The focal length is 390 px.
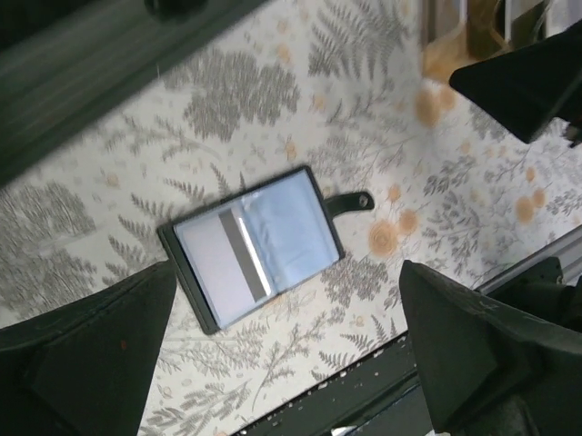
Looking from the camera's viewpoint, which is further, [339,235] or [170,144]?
[339,235]

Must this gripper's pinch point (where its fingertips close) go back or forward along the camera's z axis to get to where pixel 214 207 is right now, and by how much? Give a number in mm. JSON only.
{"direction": "forward", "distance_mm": 193}

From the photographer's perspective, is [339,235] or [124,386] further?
[339,235]

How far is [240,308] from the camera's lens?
0.343 m

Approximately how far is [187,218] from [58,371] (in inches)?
10.26

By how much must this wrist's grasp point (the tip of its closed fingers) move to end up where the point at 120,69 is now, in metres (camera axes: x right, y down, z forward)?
(-0.068, -0.080, 0.008)

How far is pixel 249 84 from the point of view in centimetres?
36.7

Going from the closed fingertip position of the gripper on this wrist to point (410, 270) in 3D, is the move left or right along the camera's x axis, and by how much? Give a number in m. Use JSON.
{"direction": "right", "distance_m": 0.044}

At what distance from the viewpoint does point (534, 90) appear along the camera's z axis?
249 mm

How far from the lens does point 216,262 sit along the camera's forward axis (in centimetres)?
33.4

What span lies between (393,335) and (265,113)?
275mm

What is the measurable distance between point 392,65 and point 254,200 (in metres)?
0.237

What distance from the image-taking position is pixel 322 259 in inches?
15.10

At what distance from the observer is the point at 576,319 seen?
422 mm

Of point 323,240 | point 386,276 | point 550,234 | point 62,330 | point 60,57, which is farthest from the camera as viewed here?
point 550,234

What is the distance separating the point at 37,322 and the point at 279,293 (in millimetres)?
287

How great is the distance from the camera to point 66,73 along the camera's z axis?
0.141 m

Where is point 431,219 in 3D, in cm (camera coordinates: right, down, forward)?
(16.8, 0.2, 46.5)

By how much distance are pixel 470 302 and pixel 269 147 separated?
297mm

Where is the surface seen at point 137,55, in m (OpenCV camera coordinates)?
(-0.062, -0.066, 0.160)

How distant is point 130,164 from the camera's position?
0.317 meters

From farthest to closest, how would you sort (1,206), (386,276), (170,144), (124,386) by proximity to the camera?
(386,276)
(170,144)
(1,206)
(124,386)

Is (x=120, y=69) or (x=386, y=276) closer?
(x=120, y=69)

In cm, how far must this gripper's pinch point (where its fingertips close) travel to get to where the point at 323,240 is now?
23.8

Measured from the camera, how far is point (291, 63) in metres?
0.389

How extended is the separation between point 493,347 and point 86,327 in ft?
0.287

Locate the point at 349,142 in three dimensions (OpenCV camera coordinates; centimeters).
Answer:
(6.3, -8.1, 41.6)
